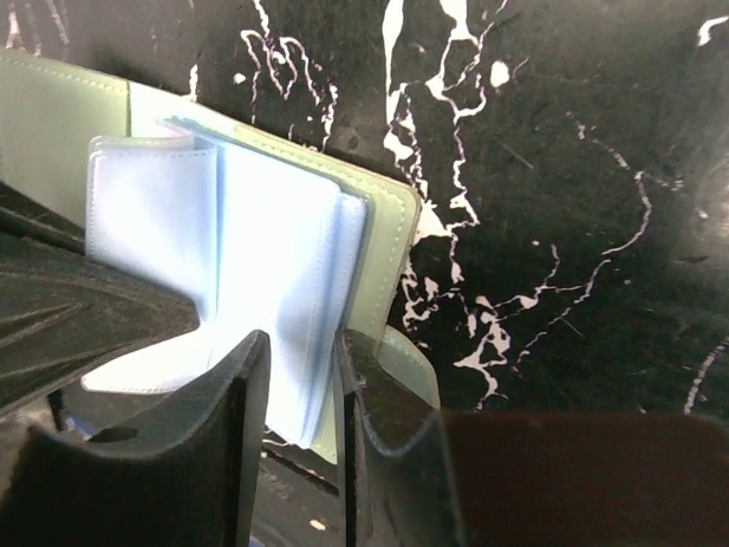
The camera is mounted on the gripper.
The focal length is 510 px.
Operator: In this picture, how far from the camera is the surface at (501, 190)? (in inches)
Robot: 4.6 inches
Operator: Compare the depth of the surface at (225, 471) and the surface at (402, 379). Which is farther?
Robot: The surface at (402, 379)
Operator: Can you measure the surface at (225, 471) to the surface at (402, 379)? (in inches)
Robot: 2.8 inches
Operator: delta depth the surface at (33, 118) vs the surface at (204, 132)? (in inches)
Robot: 1.6 inches
Operator: What's the depth to the surface at (696, 365)? (in inches)
Robot: 4.4 inches
Operator: How far does the camera sit from the surface at (423, 225)? (in inches)
Robot: 5.1 inches
Operator: How far would I have to move to get from the surface at (204, 132) to the surface at (33, 118) in a straight line? (in inches)
Robot: 3.6 inches
